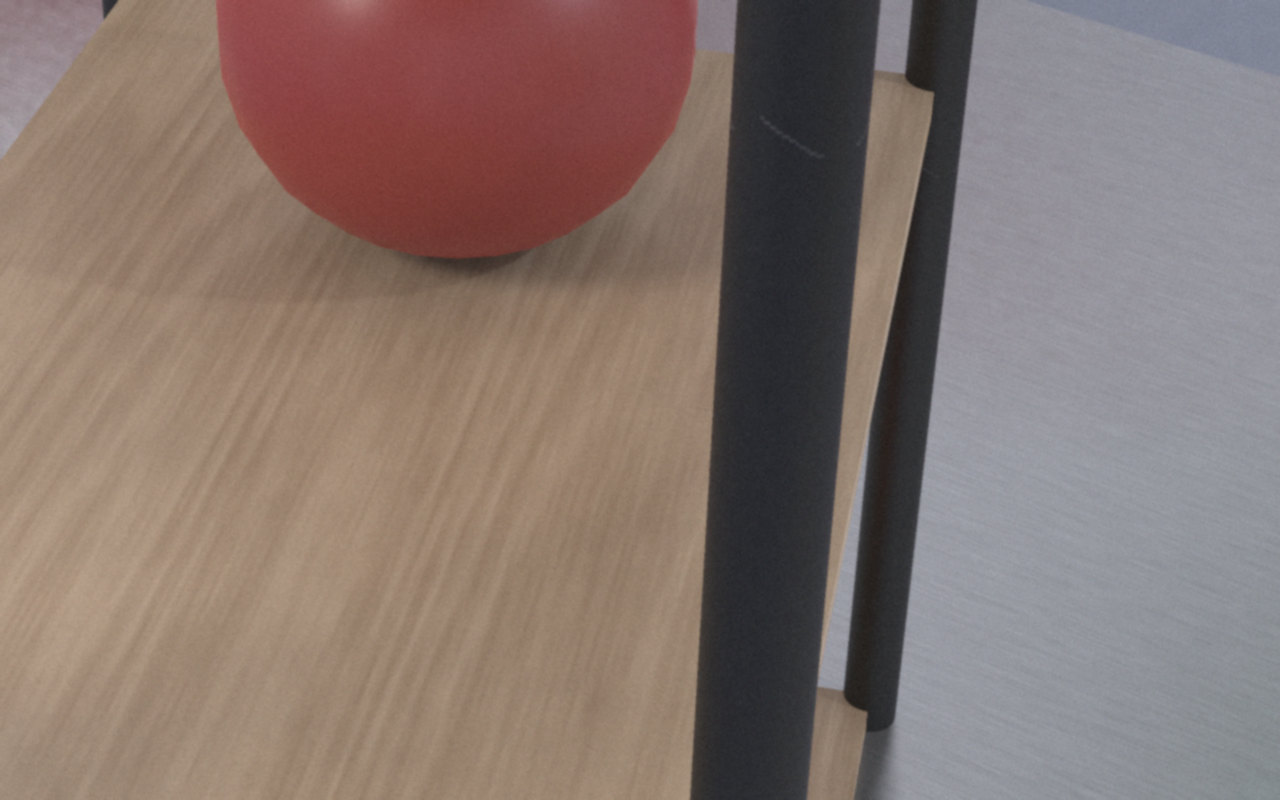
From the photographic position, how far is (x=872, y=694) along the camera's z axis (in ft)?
2.072

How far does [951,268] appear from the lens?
31.53 inches

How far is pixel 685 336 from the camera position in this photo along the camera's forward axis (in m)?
0.469

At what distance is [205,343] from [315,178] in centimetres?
3.3

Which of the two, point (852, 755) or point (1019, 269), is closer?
point (852, 755)

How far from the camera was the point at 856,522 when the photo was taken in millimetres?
702

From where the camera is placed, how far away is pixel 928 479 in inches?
28.26

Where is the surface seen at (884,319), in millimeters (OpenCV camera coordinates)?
(42, -14, 476)

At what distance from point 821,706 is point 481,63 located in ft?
0.793

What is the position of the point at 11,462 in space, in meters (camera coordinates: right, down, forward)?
(-0.098, 0.010, 0.434)

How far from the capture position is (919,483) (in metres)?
0.600

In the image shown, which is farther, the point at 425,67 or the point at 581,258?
the point at 581,258

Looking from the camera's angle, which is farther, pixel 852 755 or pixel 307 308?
pixel 852 755

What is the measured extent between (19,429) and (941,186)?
20.0cm

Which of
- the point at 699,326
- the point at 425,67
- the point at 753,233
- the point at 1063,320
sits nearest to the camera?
the point at 753,233

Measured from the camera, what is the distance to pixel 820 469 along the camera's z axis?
267 millimetres

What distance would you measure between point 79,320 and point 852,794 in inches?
8.89

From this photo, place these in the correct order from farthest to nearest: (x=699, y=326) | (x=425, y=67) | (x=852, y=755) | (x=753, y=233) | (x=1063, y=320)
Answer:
1. (x=1063, y=320)
2. (x=852, y=755)
3. (x=699, y=326)
4. (x=425, y=67)
5. (x=753, y=233)

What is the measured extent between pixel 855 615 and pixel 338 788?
26.1cm

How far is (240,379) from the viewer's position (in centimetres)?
45.5

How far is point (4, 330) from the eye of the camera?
0.464m

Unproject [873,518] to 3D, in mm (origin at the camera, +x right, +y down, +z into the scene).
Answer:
(51, 26, 604)
